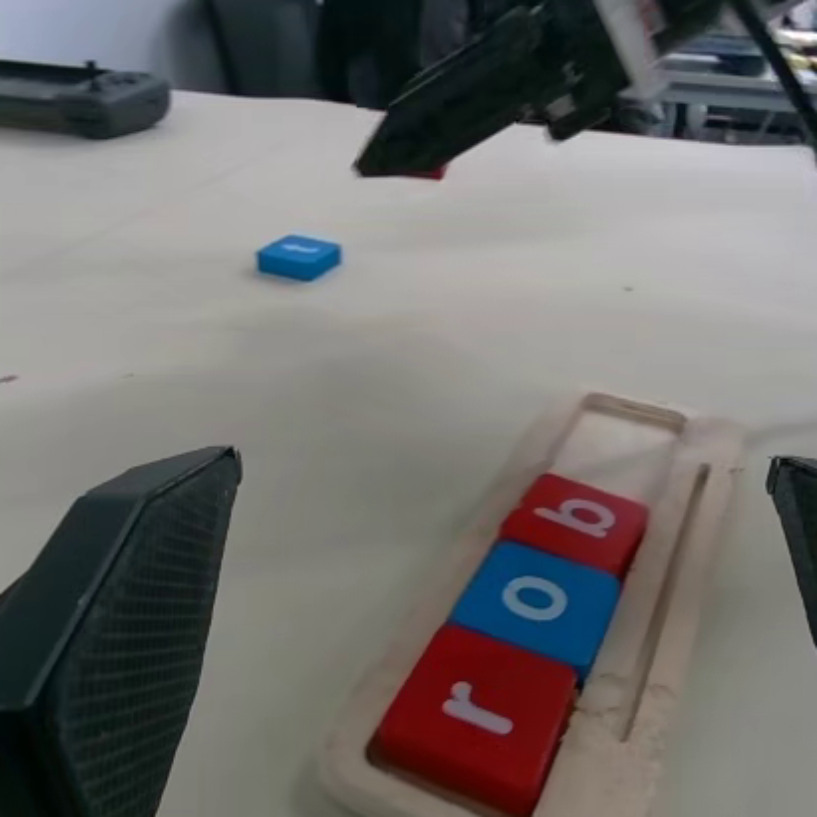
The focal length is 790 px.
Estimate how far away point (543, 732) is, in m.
0.154
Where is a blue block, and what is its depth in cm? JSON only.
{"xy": [535, 600], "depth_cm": 18.5}
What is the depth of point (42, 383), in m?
0.291
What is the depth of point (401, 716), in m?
0.155
